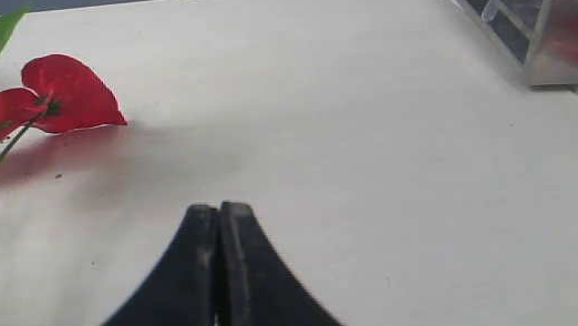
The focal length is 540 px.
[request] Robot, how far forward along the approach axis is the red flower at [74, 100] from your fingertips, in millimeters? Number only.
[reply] 285
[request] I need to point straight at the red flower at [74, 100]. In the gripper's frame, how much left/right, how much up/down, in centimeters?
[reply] 10.7 left / 7.4 down
